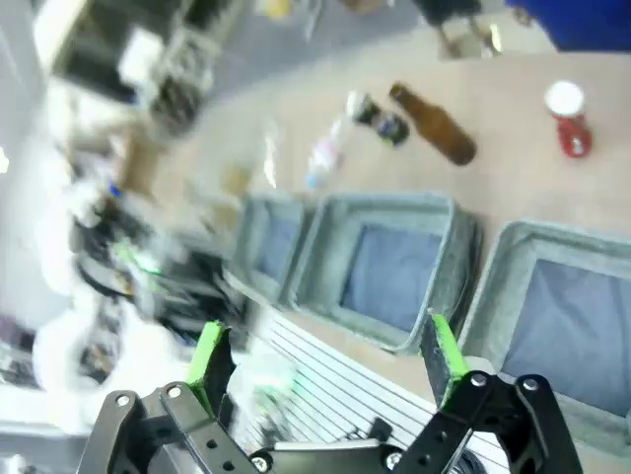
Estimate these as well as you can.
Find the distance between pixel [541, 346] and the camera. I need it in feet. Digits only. 1.3
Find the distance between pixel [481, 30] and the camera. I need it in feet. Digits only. 4.9
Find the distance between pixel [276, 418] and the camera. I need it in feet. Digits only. 3.1
